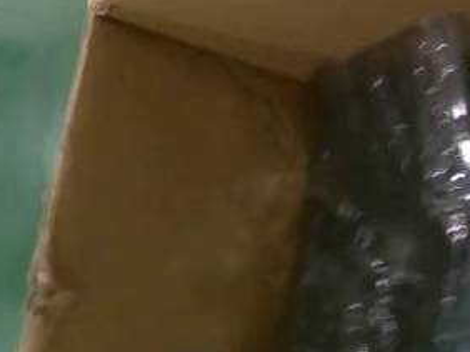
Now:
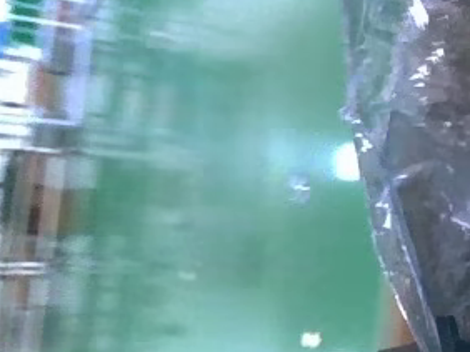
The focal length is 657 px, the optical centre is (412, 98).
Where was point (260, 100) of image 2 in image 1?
[39, 93]
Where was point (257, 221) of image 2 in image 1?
[18, 227]
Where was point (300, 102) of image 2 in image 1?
hidden
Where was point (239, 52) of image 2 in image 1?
[21, 36]
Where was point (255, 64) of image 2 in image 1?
[39, 51]
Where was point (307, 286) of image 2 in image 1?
hidden
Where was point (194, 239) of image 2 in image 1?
out of view
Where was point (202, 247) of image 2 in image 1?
out of view
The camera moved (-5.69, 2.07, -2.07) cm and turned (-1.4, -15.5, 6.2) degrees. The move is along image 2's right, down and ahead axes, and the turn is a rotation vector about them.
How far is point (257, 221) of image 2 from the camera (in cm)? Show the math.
In image 1: (18, 227)
Lens distortion: too large to triangulate
Depth by eye ≈ 254.2 cm
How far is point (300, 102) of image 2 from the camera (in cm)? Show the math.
In image 1: hidden, so can't triangulate
Depth by eye ≈ 238.1 cm
